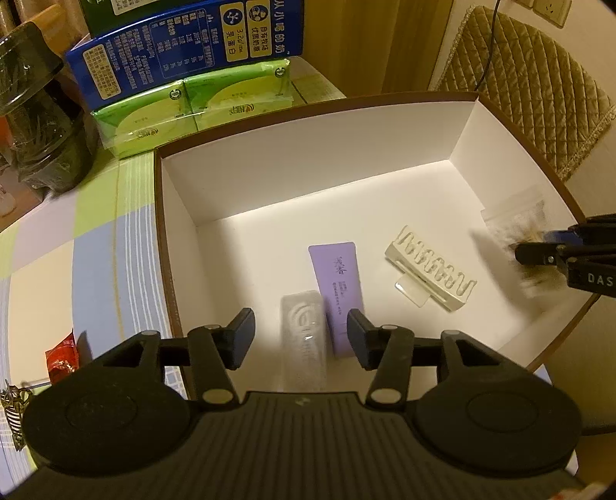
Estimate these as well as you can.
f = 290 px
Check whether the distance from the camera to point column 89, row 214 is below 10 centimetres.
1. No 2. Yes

1.

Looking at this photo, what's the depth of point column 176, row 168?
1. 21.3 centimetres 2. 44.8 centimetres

1.

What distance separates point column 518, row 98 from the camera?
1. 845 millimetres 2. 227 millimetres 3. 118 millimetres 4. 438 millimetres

4.

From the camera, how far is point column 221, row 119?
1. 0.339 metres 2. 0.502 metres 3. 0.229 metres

1.

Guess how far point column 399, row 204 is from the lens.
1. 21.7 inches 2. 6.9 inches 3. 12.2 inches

3.

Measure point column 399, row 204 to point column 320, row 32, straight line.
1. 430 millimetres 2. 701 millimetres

1.

